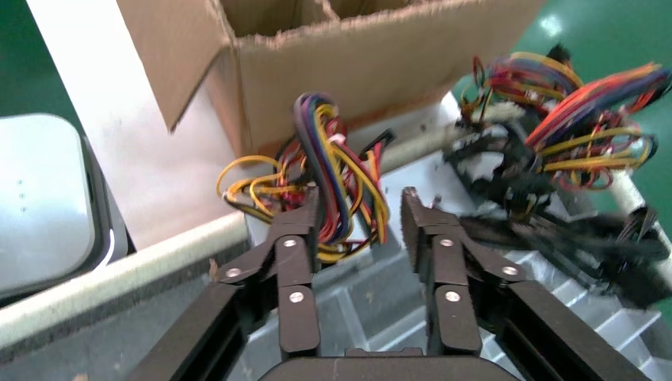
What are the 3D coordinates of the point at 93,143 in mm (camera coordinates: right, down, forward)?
(-337, -70, 471)

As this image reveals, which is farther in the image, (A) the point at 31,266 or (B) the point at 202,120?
(A) the point at 31,266

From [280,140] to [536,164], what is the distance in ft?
0.827

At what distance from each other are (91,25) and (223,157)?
0.286 meters

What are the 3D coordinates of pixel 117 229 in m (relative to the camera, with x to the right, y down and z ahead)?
(-0.641, 0.102, 0.996)

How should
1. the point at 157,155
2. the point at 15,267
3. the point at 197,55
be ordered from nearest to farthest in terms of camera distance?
the point at 197,55 < the point at 157,155 < the point at 15,267

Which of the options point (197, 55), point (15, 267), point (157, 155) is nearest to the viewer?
point (197, 55)

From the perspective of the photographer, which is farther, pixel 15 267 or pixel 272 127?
pixel 15 267

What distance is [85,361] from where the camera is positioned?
32.2 cm

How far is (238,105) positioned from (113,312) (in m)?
0.229

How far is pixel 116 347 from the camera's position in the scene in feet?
1.085

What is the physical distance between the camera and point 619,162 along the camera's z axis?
0.911ft

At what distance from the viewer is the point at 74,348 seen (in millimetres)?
322

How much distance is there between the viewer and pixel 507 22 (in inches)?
15.33

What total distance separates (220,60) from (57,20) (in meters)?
0.396

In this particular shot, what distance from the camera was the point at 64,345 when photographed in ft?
1.054

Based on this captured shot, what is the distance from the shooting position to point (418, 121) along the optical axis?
1.973ft

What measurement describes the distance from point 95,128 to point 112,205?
24.11 inches

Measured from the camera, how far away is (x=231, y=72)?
11.03 inches

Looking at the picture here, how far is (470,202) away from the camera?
30.5 cm

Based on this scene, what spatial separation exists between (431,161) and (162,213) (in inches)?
14.15

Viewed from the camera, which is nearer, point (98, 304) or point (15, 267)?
point (98, 304)

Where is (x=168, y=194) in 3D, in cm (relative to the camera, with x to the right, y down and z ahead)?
(-23.3, -0.1, 47.2)
